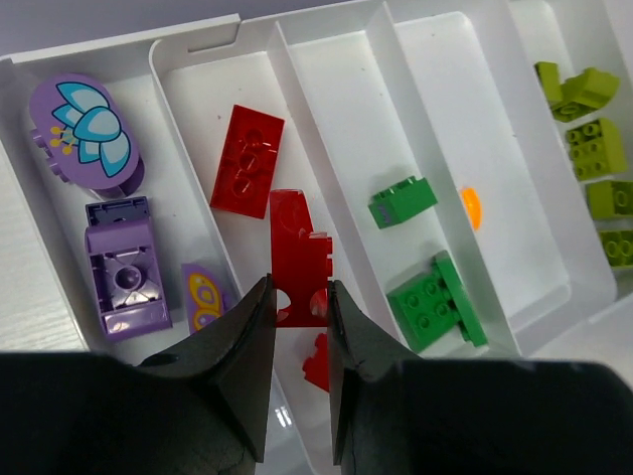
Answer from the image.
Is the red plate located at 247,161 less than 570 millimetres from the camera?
yes

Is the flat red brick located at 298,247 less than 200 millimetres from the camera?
yes

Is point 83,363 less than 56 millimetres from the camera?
yes

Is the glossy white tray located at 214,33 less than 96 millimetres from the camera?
no

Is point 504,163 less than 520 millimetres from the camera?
yes

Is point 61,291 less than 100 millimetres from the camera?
no

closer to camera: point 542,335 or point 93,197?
point 93,197

